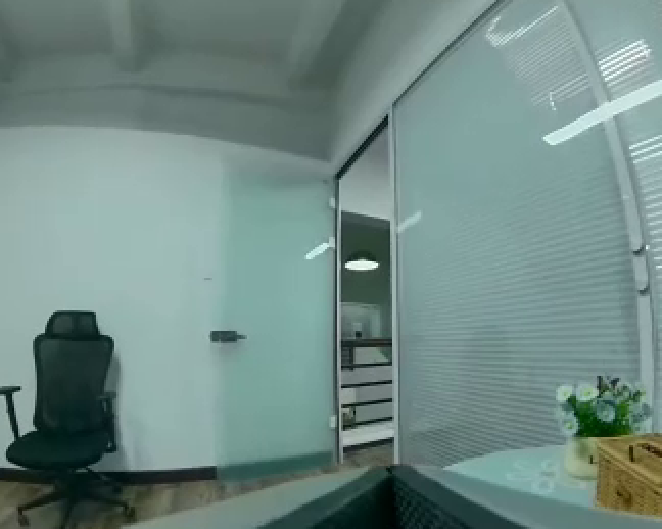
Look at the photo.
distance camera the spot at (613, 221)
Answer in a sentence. The distance between the lens and the spot at (613, 221) is 601 millimetres.
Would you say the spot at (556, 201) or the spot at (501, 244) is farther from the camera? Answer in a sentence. Depth comparison of the spot at (556, 201) and the spot at (501, 244): the farther is the spot at (501, 244).
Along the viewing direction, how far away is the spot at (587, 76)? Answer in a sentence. The estimated depth of the spot at (587, 76) from the camera is 686 millimetres.
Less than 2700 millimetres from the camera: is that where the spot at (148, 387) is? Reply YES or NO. YES.
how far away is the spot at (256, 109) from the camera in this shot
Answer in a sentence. Measured from the camera, the spot at (256, 109) is 2619 millimetres away.
